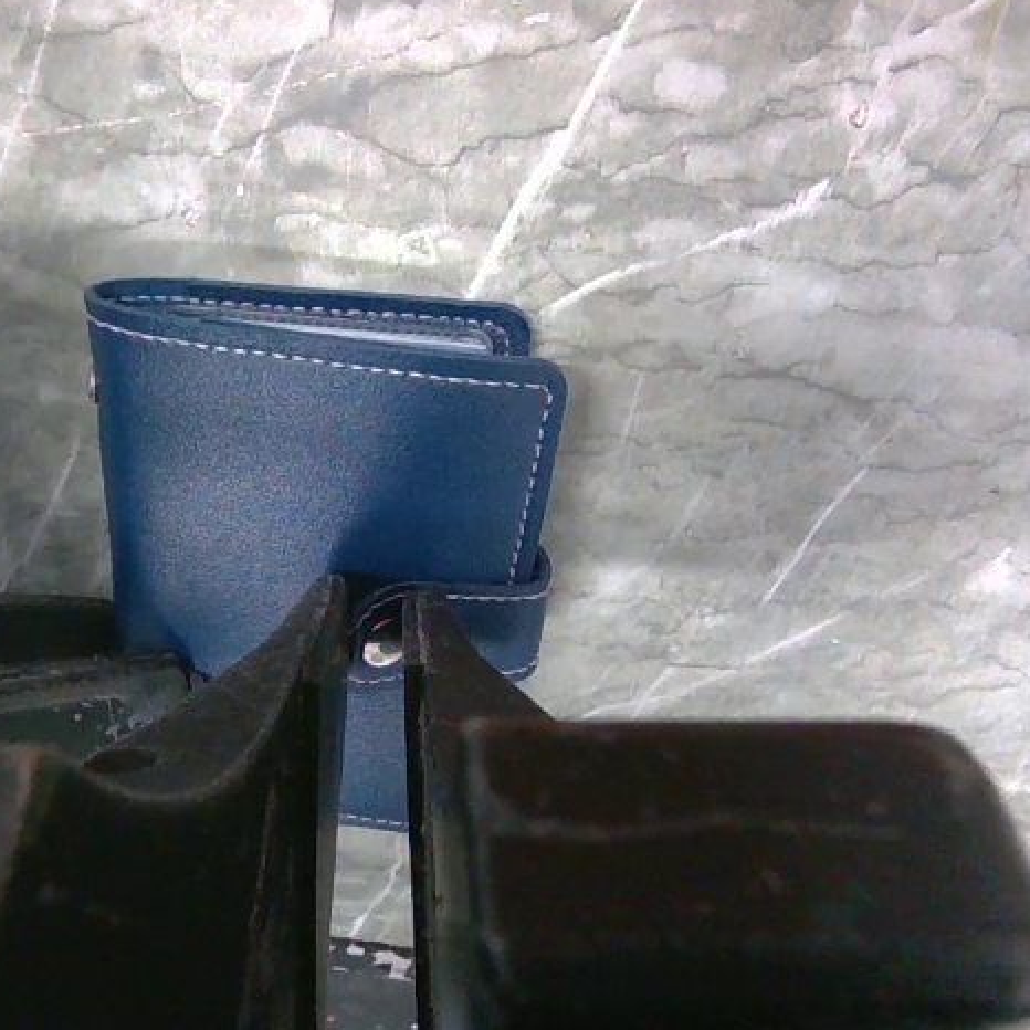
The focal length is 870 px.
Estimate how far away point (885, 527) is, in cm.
15.7
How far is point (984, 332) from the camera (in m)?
0.139
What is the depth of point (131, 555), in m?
0.157
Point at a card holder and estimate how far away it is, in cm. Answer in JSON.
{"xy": [297, 434], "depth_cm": 13.9}
